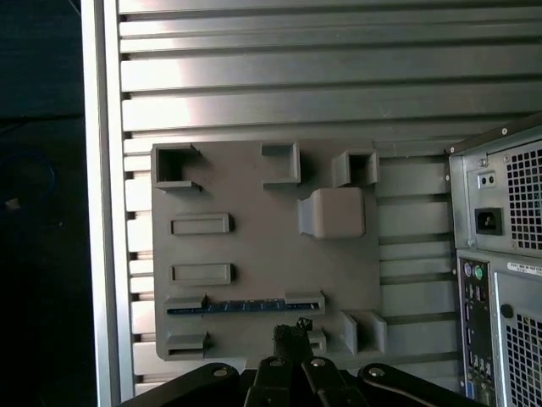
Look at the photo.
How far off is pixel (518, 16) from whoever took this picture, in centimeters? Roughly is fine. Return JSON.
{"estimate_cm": 34}
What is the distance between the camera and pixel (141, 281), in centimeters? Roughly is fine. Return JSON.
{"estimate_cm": 33}
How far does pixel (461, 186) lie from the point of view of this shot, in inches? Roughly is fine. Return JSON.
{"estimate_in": 13}
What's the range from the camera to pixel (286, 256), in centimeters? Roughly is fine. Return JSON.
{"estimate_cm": 32}
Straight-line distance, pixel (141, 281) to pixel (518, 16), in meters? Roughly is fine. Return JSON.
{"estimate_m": 0.47}
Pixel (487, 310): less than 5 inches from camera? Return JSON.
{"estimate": false}
